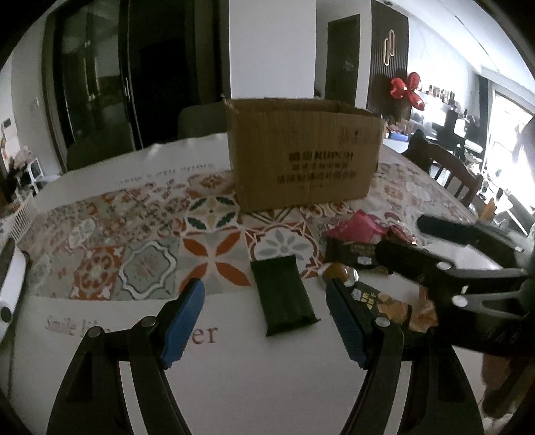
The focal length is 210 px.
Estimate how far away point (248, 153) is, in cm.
24.2
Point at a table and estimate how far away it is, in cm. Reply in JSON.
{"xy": [234, 385], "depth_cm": 13.8}
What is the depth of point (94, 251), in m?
0.247
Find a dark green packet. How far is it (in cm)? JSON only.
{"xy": [284, 297], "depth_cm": 19.7}
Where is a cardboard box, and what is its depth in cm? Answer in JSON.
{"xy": [304, 150], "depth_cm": 25.5}
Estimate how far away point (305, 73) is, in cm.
113.4
